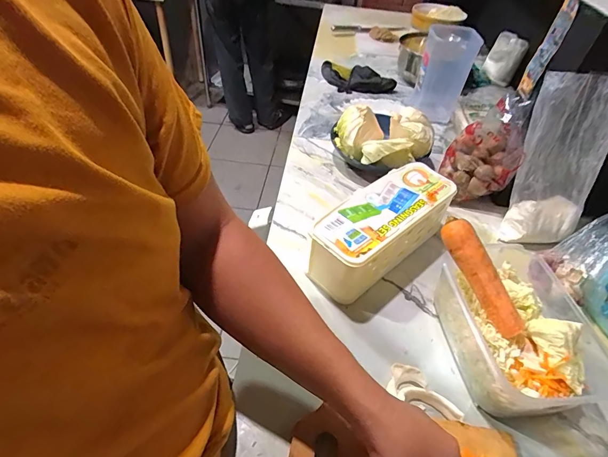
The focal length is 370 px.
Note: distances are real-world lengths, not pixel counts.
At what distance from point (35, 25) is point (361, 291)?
0.458m

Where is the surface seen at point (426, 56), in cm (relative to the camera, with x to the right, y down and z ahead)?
(27.9, -38.8, 83.1)

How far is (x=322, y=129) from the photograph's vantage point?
32.61 inches

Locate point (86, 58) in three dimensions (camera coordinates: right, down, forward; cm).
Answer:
(-11.4, -8.9, 19.2)

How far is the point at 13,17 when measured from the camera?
0.166 meters

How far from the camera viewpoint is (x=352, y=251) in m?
0.462

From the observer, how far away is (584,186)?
1.835ft

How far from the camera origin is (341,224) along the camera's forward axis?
1.621ft

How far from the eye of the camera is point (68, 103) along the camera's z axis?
186 millimetres

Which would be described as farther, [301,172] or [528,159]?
[301,172]

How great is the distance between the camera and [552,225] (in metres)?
0.569

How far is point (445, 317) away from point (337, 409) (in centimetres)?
21.3

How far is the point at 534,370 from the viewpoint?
0.410 metres

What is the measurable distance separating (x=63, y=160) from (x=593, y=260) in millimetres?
606

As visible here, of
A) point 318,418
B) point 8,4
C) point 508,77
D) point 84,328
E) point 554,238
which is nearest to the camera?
point 8,4

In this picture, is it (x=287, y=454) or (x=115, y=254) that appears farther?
(x=287, y=454)

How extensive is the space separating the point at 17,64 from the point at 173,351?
8.03 inches

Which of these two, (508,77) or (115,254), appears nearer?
(115,254)

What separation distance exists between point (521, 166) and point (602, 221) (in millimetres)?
134

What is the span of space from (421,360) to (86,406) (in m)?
0.375

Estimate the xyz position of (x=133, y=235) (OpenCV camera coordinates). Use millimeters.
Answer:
(-101, 4, 218)

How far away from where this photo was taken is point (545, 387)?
40.1 cm

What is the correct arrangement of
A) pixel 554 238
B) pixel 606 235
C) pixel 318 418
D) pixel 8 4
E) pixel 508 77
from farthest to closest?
pixel 508 77, pixel 554 238, pixel 606 235, pixel 318 418, pixel 8 4
